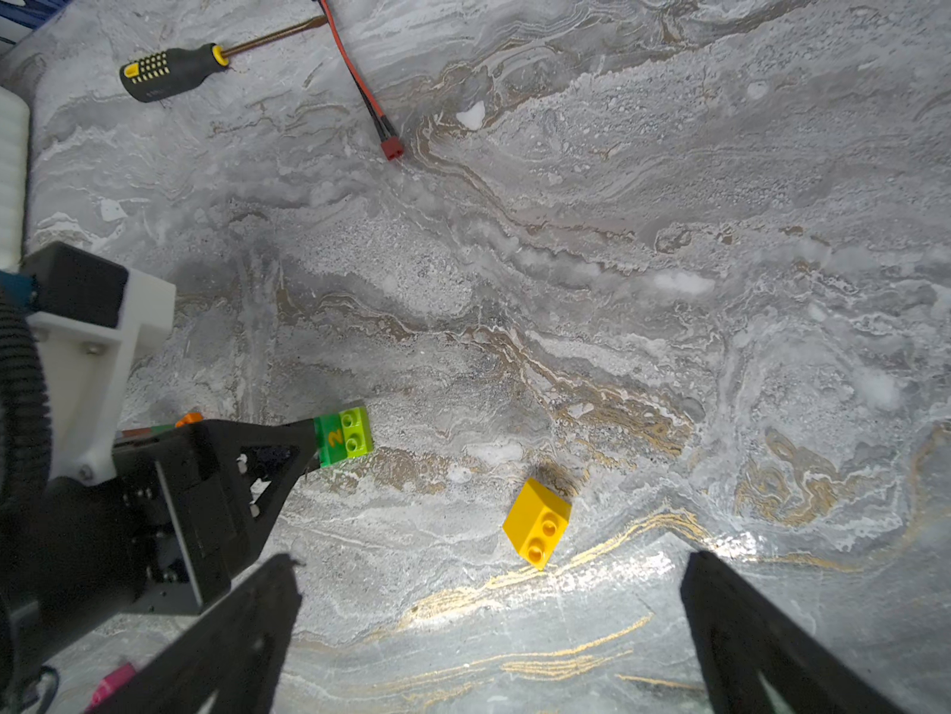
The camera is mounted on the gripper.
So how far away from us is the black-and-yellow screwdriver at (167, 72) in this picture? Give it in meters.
0.338 m.
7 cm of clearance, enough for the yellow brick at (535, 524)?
Yes.
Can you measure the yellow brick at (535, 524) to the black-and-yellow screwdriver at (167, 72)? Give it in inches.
17.6 in.
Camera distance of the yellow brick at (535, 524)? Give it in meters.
0.231 m.
